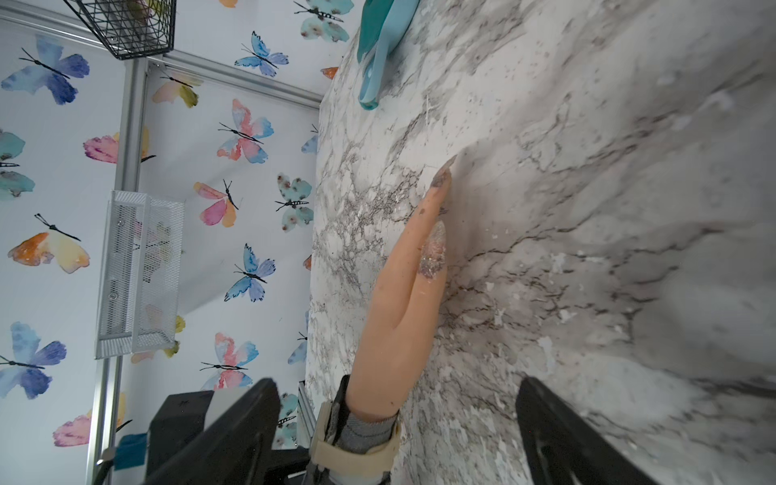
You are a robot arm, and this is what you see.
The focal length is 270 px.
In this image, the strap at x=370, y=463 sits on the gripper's left.
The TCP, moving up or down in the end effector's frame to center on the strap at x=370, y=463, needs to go 4.1 in down.
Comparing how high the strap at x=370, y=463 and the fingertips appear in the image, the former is lower.
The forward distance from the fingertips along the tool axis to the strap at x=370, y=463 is 1.2 in.
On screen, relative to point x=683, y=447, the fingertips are higher.
